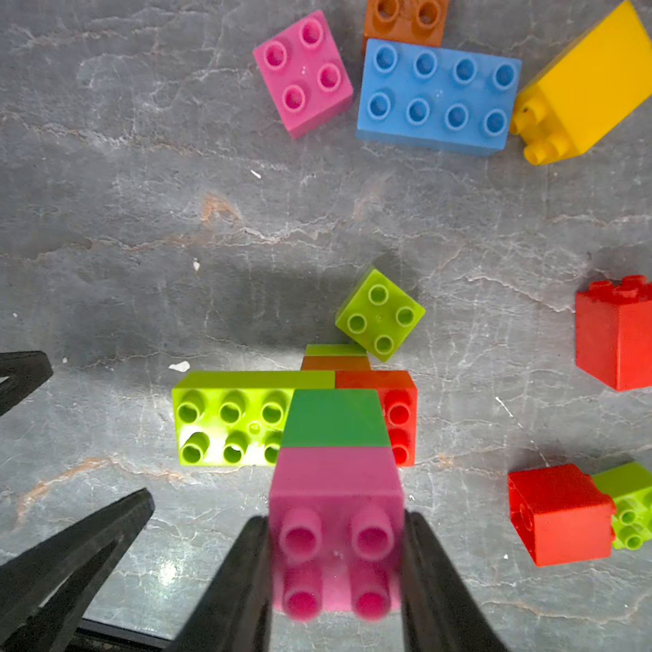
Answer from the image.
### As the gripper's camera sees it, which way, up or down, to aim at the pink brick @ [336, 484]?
up

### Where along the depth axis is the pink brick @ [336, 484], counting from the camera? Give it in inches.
3.6 in

